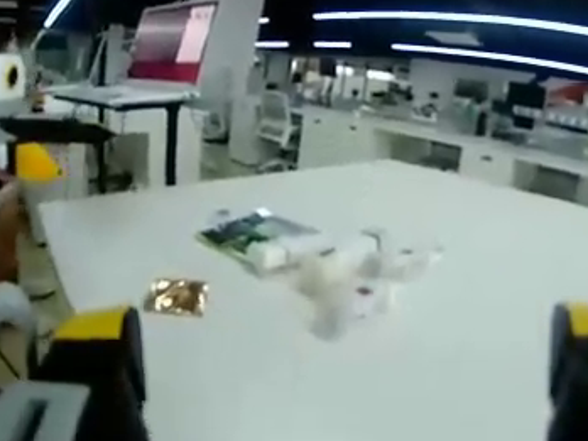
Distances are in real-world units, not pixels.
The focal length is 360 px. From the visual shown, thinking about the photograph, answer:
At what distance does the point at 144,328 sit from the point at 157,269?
0.366 feet

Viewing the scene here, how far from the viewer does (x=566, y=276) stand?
428 millimetres

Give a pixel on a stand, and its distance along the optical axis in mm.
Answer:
(173, 144), 979 mm

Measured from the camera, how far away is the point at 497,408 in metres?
0.23

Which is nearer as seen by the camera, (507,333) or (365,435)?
(365,435)

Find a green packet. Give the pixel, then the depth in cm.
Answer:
(249, 234), 52.7 cm

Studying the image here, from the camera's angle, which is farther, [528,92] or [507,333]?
[528,92]

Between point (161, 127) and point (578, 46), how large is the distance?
17.720ft

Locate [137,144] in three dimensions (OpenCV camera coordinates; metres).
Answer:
(-1.009, -0.441, 2.076)

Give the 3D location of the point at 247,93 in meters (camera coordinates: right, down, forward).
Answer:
(-0.592, -1.511, 4.087)

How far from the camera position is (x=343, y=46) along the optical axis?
15.737 feet

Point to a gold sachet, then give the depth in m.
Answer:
(173, 298), 0.354 m

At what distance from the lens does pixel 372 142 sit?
2.95 meters

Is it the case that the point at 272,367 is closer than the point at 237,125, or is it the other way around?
the point at 272,367

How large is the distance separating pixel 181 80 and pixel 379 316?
70.8 cm

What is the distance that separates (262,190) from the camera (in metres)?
0.76

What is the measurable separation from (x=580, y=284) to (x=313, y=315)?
1.321ft

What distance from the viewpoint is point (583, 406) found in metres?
0.05

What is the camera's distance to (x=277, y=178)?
2.806 ft

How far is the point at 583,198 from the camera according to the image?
2.47 m
